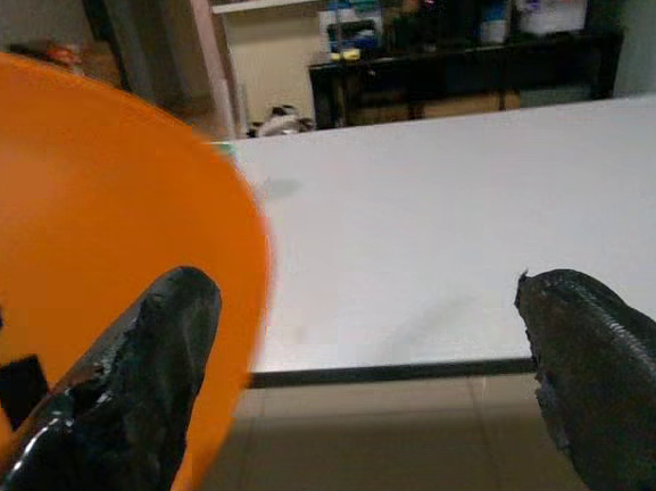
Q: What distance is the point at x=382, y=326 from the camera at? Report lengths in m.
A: Its depth is about 0.333m.
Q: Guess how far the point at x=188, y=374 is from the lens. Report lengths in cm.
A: Somewhere near 8.0cm.
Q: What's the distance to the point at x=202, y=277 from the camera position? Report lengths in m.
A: Around 0.095m.
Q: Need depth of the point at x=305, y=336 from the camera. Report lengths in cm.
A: It's about 33.5cm away.
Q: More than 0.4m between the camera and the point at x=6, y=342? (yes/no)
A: no
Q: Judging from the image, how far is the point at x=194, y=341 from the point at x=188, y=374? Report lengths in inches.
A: Close to 0.3in.
